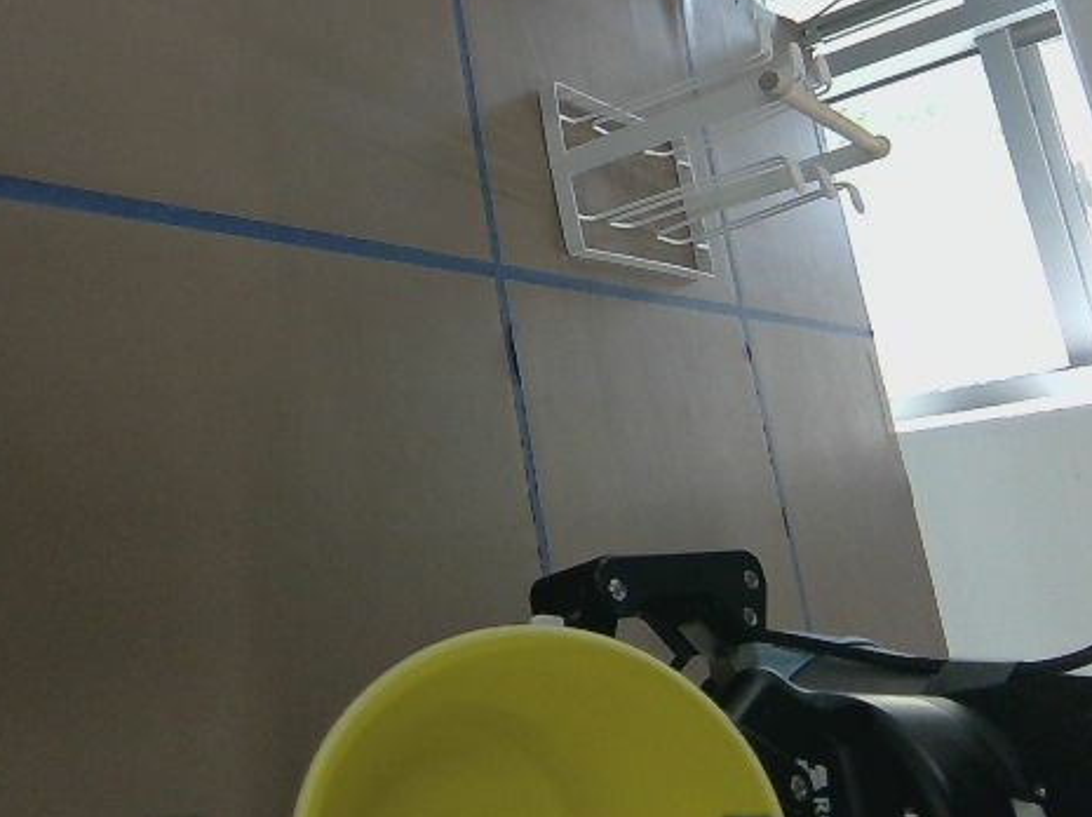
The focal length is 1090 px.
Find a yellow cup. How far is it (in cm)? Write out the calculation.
Position in the image: (508, 726)
Edges: (336, 725), (731, 725)
Size in the image = 731 - 336 = 395 px
True size: about 7.9 cm
Depth = focal length * true size / size in the image = 1090 * 7.9 / 395 = 21.8 cm
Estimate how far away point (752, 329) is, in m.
1.03
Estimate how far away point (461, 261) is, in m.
0.68
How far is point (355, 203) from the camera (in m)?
0.62
